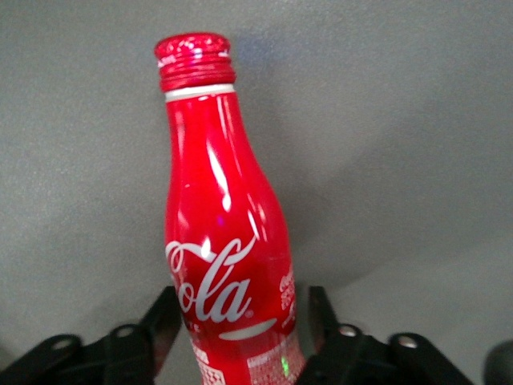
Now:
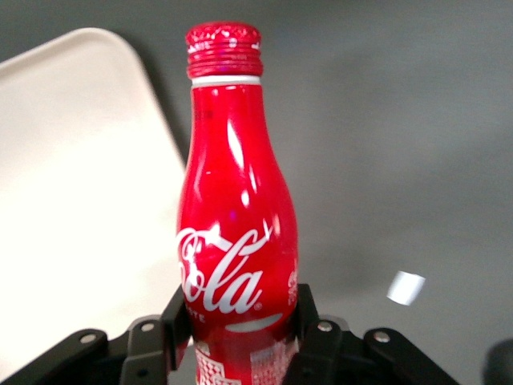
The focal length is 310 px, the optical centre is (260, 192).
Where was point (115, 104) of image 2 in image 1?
out of view
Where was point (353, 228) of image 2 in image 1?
[95, 228]
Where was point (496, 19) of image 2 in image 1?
out of view
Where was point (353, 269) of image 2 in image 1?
[127, 291]
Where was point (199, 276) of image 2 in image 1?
moved
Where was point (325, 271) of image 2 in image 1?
[84, 306]
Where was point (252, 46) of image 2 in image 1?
moved
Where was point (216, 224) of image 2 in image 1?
moved
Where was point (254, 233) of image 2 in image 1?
moved
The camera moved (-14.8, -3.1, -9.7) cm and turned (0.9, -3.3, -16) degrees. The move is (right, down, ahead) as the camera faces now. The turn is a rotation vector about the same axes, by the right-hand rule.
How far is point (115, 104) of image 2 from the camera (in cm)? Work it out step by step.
Same point in image 1: out of view, so can't triangulate
Estimated depth ≈ 23.5 cm
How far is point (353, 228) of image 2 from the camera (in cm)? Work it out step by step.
Same point in image 1: (95, 228)
Lens distortion: small
Corrected for the turn = (95, 228) rotated by (-0.9, 3.3, 16) degrees = (113, 189)
Disparity in x = 113 − 353 = -240 px
Pixels from centre = 113 − 260 = -147 px
Depth = (focal length × move right − pixels from centre × move ahead) ÷ disparity = (310 × (-14.8) − (-147) × (-9.7)) ÷ (-240) = (-4588 − 1425.9) ÷ (-240) = -6013.9 ÷ (-240) = 25.1 cm
